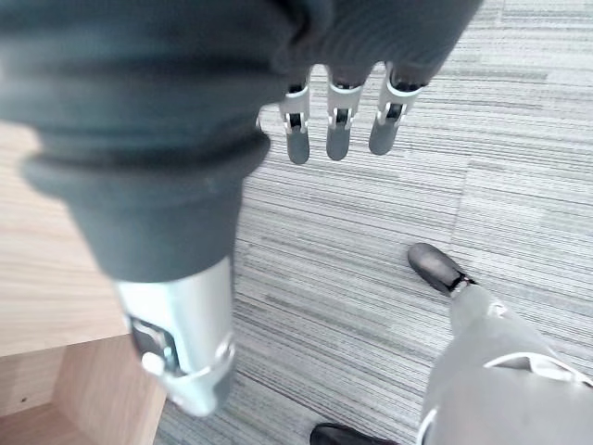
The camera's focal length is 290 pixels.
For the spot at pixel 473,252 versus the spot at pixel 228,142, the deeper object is the spot at pixel 473,252.
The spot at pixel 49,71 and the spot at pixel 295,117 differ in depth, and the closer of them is the spot at pixel 49,71.
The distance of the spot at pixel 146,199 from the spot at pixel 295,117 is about 4.7 inches.
